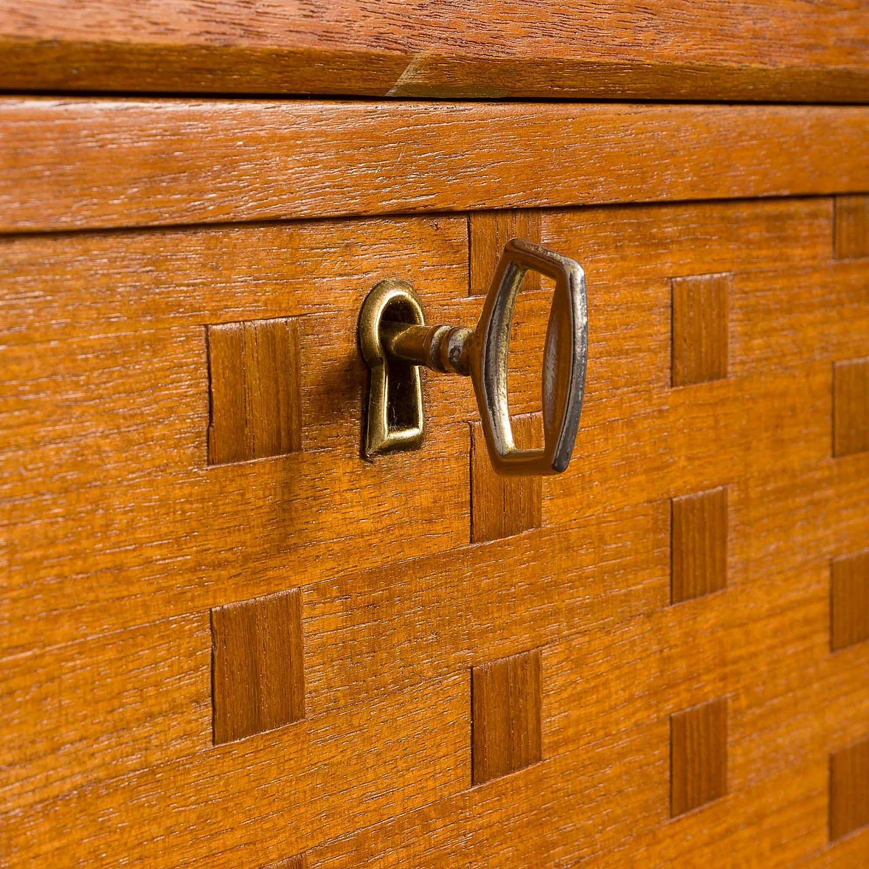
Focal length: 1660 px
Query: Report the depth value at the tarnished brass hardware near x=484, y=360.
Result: About 22.0 cm.
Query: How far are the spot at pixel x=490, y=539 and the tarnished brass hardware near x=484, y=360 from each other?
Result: Somewhere around 4.1 cm.
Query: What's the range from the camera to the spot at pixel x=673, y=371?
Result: Its depth is about 26.9 cm.
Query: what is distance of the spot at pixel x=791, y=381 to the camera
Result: It's about 28.7 cm away.
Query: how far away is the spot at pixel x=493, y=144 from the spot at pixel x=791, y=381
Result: 7.9 cm
